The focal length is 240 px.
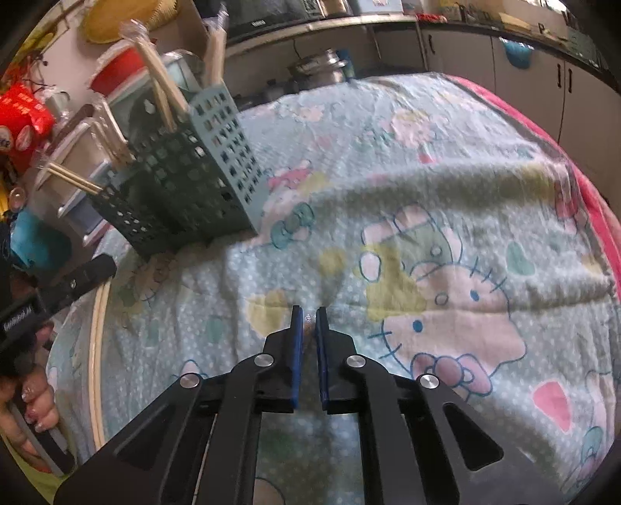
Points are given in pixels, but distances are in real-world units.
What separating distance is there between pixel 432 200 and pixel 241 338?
16.3 centimetres

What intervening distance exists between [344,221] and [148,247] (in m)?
0.22

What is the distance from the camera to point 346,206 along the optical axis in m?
0.18

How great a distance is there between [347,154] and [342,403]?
22.8cm

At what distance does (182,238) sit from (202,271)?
55mm

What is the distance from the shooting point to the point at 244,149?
0.19 m

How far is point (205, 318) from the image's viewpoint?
161 mm

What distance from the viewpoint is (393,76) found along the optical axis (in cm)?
41.1

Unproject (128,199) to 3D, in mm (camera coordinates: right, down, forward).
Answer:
(-171, -53, 174)

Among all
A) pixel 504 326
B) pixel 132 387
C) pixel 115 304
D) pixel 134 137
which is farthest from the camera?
pixel 115 304

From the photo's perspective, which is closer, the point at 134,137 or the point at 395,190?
the point at 395,190

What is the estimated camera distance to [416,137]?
219 mm

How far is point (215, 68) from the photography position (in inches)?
5.61

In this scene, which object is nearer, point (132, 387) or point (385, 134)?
point (132, 387)

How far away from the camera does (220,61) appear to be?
142 millimetres

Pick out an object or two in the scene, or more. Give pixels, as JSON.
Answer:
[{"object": "red box", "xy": [21, 113]}]

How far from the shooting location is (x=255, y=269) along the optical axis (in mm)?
174

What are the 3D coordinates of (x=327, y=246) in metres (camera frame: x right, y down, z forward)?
(0.013, -0.006, 0.166)
